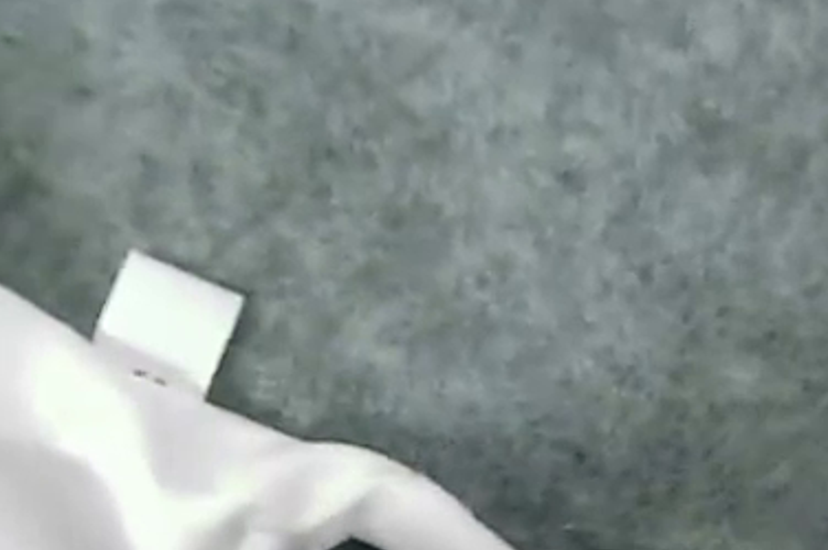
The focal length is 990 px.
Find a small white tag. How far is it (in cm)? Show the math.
Pixel: (170, 324)
Endpoints: (105, 300), (225, 349)
Size in the image = sqrt((225 - 105)^2 + (349 - 300)^2) = 130 px
Actual size ≈ 1.4 cm
Depth = focal length * actual size / size in the image = 990 * 1.4 / 130 = 10.7 cm
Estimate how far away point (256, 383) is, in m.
0.116
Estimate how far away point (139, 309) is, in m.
0.113
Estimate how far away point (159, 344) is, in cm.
11.4
